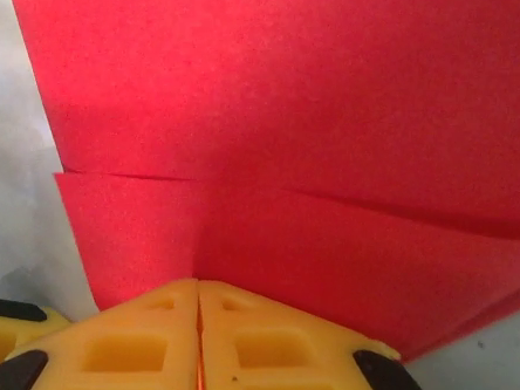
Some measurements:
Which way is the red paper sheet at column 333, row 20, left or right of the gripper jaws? right
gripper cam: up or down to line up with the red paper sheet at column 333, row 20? up
